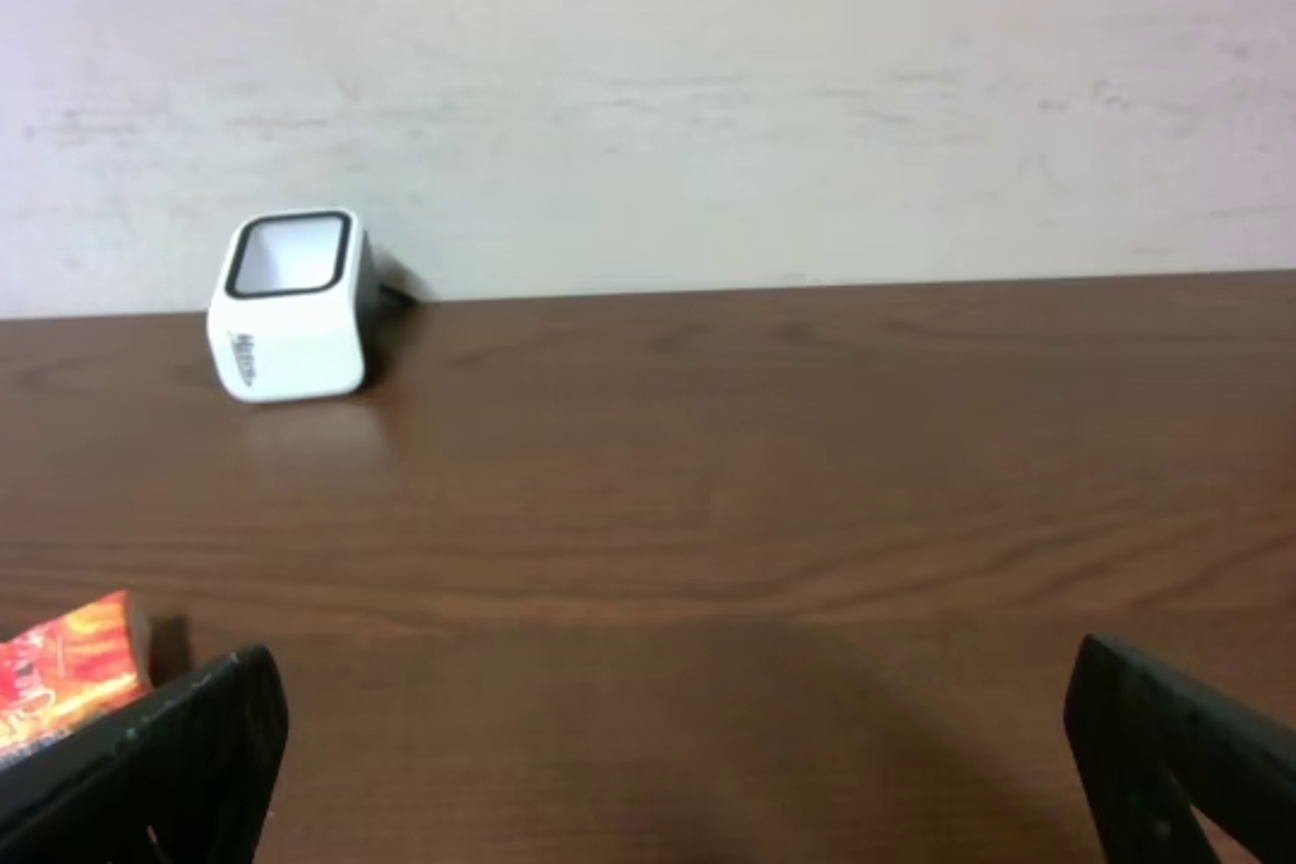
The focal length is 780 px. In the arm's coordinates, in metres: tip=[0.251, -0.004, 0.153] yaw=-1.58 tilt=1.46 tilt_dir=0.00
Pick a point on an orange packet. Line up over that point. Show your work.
Orange packet: pixel (3, 697)
Going straight down, the gripper lands: below the image
Error right in the image ≈ -0.239 m
Error up in the image ≈ 0.117 m
Image right, in the arm's axes = (cos(yaw), sin(yaw)) = (cos(-1.58), sin(-1.58)) = (-0.009, -1.000)
Image up, in the arm's axes = (-sin(yaw), cos(yaw)) = (1.000, -0.009)
Move = error right × image right + error up × image up = -0.239 × (-0.009, -1.000) + 0.117 × (1.000, -0.009) = (0.119, 0.238) m
New position = tip + move = (0.251, -0.004) + (0.119, 0.238) = (0.370, 0.234) m
Distance to move = √(0.119² + 0.238²) = 0.266 m
Lined up to begin with (within 0.02 m)? 0.266 ≥ 0.02, so no
